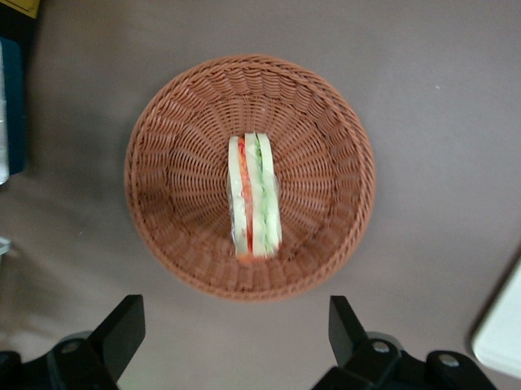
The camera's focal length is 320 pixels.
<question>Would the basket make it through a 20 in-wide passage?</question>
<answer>yes</answer>
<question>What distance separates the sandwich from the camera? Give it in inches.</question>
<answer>Roughly 13.1 in.</answer>
